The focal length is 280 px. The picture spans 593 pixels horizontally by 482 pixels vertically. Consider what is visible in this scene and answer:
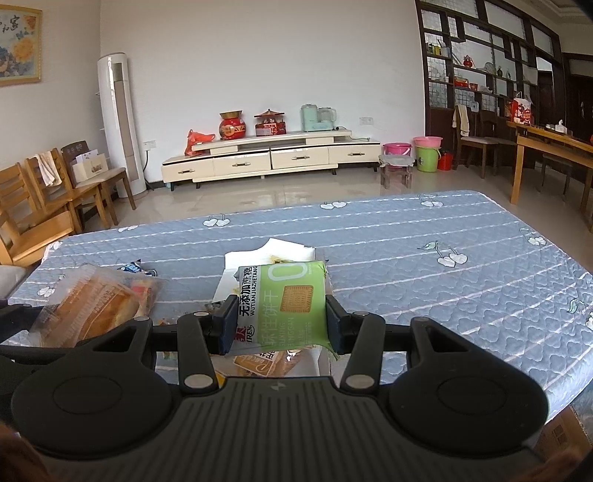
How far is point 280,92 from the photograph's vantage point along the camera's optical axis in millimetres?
2300

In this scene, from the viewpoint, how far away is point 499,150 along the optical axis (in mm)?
2193

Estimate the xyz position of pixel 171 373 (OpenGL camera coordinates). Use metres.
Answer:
(-0.123, -0.144, -0.260)

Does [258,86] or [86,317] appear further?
[258,86]

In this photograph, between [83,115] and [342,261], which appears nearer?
[342,261]

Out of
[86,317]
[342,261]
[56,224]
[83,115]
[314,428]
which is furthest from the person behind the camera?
[83,115]

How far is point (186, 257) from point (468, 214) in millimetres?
619

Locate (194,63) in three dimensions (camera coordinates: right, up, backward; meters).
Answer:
(-0.835, 1.627, -2.102)

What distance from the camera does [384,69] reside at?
2.182 m

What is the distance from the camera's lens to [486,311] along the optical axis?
292 millimetres

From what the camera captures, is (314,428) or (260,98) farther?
(260,98)

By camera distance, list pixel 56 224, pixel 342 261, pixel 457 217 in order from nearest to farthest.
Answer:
pixel 342 261 → pixel 457 217 → pixel 56 224

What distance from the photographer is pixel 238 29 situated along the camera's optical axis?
1.966 metres

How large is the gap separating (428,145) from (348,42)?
1.232 m

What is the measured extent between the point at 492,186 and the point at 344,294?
2.420 meters

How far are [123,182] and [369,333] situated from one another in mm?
2442

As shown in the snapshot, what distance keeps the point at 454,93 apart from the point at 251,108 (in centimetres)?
214.2

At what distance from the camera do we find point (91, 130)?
1958 millimetres

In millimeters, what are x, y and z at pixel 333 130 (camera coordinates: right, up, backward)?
(449, 1013, -2410)

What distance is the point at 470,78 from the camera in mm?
2181

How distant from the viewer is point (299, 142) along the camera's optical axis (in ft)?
8.019

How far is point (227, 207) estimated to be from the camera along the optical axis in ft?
6.689
